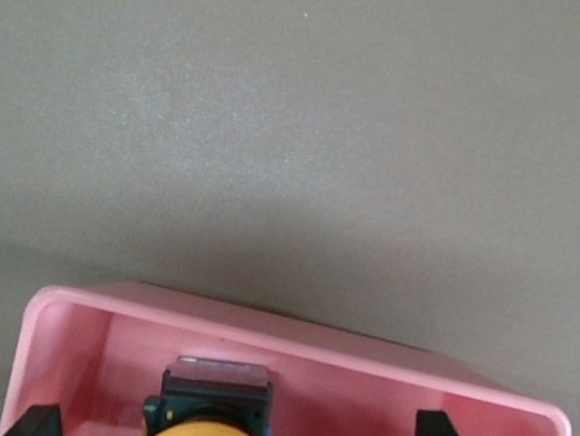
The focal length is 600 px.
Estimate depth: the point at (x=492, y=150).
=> Approx. 23 cm
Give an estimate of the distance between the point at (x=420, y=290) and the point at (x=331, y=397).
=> Approx. 5 cm
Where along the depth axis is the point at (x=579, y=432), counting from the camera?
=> Approx. 23 cm
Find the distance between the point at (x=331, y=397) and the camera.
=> Approx. 22 cm
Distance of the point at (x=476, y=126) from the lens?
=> Approx. 22 cm
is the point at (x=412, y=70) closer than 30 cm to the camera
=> Yes
